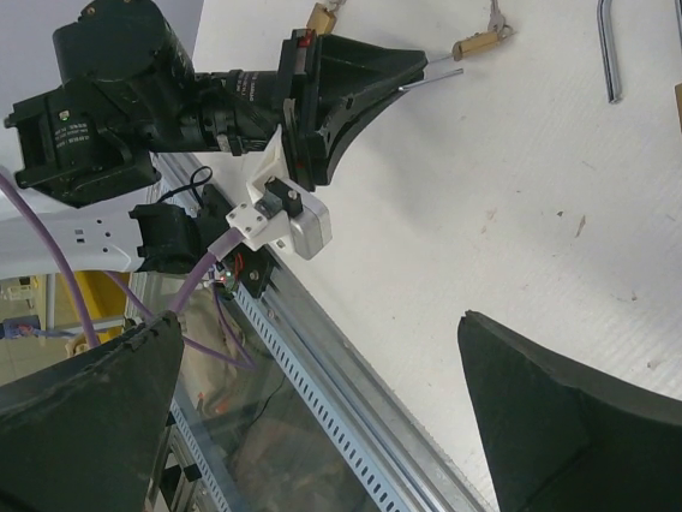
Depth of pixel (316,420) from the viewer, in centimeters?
58.4cm

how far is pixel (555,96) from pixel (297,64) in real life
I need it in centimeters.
18.0cm

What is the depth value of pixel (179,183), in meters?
0.782m

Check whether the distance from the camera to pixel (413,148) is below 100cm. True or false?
true

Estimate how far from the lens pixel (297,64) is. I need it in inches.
12.7in

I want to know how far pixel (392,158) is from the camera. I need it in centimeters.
44.0cm

